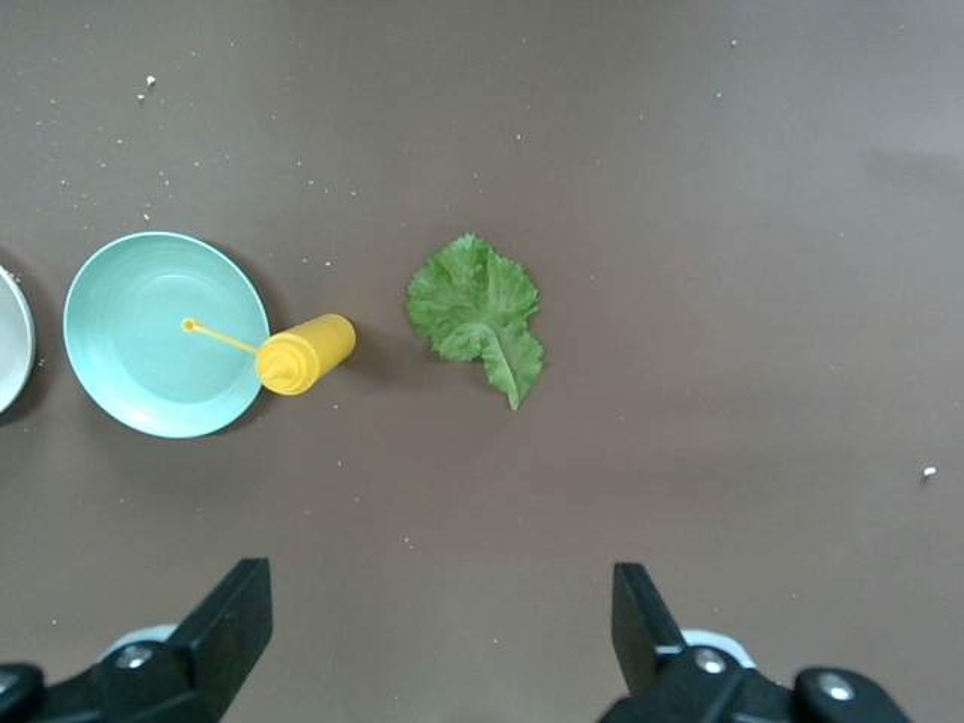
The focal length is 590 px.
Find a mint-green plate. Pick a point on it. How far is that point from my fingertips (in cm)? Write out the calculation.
Where the fingertips would meet: pixel (447, 576), depth ≈ 16.4 cm
Mint-green plate: pixel (166, 380), depth ≈ 57.9 cm
Ahead = object depth - fingertip depth = 57.9 - 16.4 = 41.5 cm
Right of the fingertips ≈ -30.9 cm
Down from the fingertips ≈ -4.4 cm
Straight-line distance = sqrt(ahead^2 + right^2 + down^2) = sqrt(41.5^2 + (-30.9)^2 + (-4.4)^2) = 51.9 cm
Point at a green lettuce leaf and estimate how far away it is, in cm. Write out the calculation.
Position in the image: (473, 297)
Edge pixels: (422, 267), (541, 355)
Span in pixels = sqrt((541 - 422)^2 + (355 - 267)^2) = 148 px
True span ≈ 14.2 cm
Distance = focal length * true span / span in pixels = 590 * 14.2 / 148 = 56.6 cm
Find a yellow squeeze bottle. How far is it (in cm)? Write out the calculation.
Position in the image: (303, 353)
Edge pixels: (293, 327), (318, 377)
Span in pixels = sqrt((318 - 293)^2 + (377 - 327)^2) = 56 px
True span ≈ 4.2 cm
Distance = focal length * true span / span in pixels = 590 * 4.2 / 56 = 44.2 cm
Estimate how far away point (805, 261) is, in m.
0.554
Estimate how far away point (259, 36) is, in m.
0.522
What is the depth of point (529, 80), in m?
0.526
